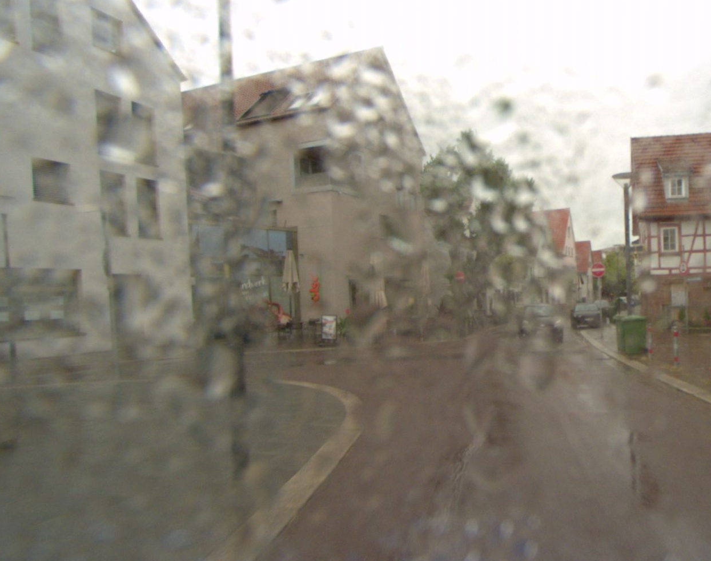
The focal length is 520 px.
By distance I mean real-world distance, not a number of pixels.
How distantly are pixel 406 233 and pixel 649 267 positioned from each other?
1465 cm

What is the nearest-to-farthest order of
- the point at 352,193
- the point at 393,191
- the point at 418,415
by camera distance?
the point at 418,415 → the point at 352,193 → the point at 393,191

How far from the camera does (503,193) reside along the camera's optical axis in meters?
26.9

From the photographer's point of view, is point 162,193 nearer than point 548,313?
No

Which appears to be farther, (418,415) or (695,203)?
(695,203)

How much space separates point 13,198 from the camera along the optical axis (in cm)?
1991

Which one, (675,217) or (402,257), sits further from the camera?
(402,257)

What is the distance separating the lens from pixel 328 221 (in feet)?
88.5

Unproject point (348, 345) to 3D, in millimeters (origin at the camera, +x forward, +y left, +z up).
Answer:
(19885, -4, -2420)

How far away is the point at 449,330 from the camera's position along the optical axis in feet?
72.2

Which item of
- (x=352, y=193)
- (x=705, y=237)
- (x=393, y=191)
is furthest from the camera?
(x=393, y=191)

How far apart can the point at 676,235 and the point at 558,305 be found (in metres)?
39.1

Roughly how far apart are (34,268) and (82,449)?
15.1 metres

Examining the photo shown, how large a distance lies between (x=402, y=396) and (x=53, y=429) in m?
4.87

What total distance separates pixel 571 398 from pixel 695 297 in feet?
63.5

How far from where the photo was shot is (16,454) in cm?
695

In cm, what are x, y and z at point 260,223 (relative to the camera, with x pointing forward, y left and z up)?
(2983, 439, 293)

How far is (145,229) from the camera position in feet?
79.2

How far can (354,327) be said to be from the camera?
19.8 metres

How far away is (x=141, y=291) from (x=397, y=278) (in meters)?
13.2

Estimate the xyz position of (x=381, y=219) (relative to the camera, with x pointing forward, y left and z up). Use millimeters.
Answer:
(30306, -1874, 3428)

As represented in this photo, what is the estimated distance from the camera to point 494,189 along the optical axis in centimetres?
2650

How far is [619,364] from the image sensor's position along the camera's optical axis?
39.6 feet
